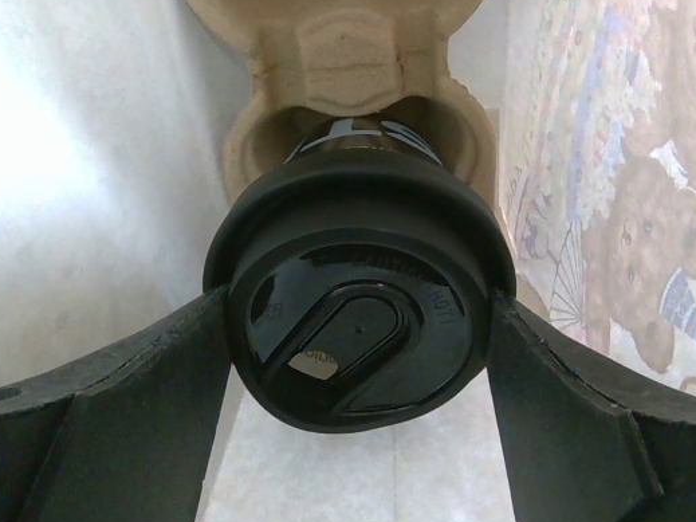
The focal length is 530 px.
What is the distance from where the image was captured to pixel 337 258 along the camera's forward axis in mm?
130

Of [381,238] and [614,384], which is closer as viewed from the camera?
[614,384]

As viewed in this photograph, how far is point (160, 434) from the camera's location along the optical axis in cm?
10.2

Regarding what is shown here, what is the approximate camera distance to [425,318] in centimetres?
13.7

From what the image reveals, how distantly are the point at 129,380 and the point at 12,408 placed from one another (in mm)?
22

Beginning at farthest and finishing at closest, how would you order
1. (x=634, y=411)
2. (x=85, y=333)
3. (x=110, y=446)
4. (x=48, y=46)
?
(x=85, y=333) → (x=48, y=46) → (x=110, y=446) → (x=634, y=411)

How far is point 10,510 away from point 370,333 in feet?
0.300

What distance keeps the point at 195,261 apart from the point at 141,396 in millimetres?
159

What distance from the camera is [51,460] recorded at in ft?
0.229

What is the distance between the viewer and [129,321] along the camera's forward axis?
9.43 inches

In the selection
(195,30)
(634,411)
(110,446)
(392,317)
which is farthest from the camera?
(195,30)

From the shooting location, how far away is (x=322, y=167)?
131 mm

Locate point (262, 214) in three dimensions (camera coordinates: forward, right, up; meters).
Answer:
(0.137, -0.022, 0.012)

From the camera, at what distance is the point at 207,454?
13.0cm

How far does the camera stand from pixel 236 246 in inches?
5.56

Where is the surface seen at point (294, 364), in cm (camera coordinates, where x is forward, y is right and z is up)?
(15.1, -1.5, -2.9)

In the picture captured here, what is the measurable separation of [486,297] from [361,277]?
0.105ft

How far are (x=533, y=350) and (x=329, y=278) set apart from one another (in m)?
0.053

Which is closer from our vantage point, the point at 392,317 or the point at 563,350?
the point at 563,350

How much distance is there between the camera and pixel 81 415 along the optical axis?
0.076 meters

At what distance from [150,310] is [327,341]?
129 millimetres

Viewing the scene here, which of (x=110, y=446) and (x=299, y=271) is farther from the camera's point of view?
(x=299, y=271)

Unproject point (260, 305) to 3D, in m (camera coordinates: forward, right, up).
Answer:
(0.137, -0.022, -0.011)
